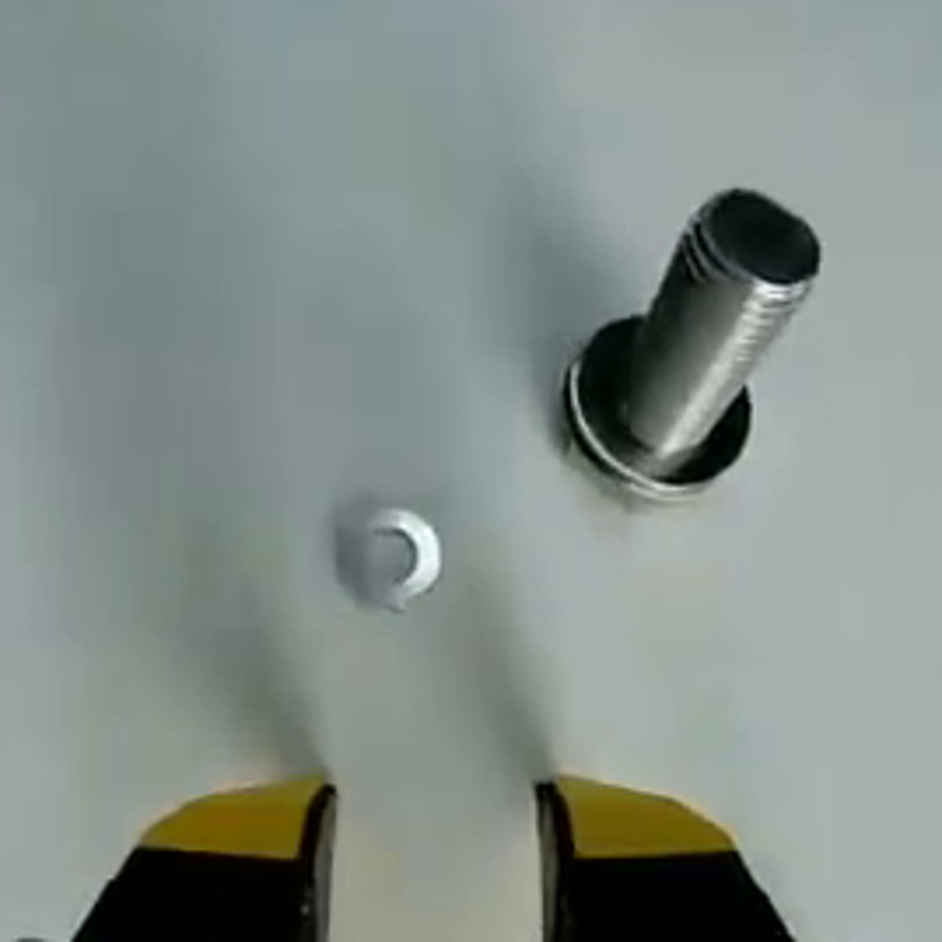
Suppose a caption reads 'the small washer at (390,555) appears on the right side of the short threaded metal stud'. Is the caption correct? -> no
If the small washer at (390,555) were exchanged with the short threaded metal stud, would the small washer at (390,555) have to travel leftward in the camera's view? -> no
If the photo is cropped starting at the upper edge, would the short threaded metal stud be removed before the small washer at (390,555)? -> yes
